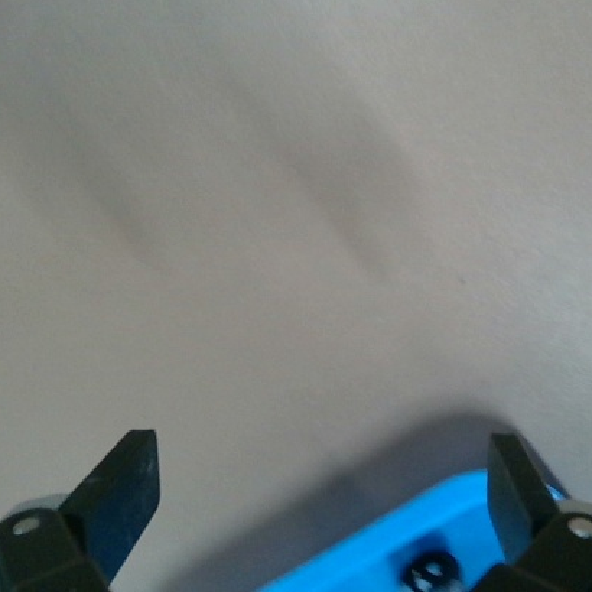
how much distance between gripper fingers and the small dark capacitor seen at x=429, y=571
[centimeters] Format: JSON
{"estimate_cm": 13.5}

